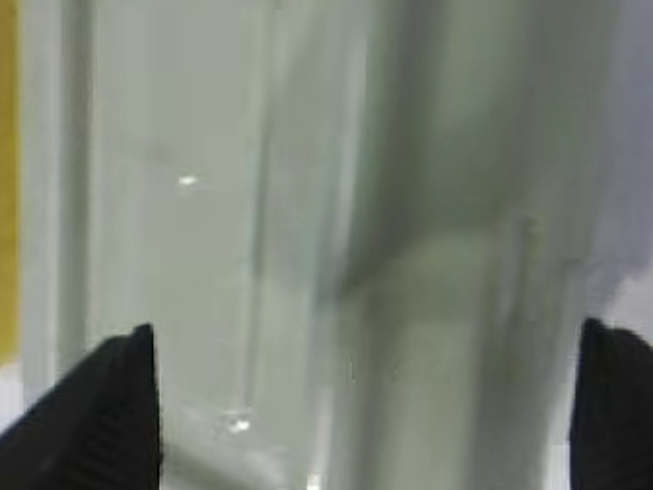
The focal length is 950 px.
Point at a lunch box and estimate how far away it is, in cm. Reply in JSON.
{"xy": [290, 191], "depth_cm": 13.6}
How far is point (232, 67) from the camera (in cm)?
14.0
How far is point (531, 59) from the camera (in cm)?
11.9
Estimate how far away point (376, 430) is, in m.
0.14
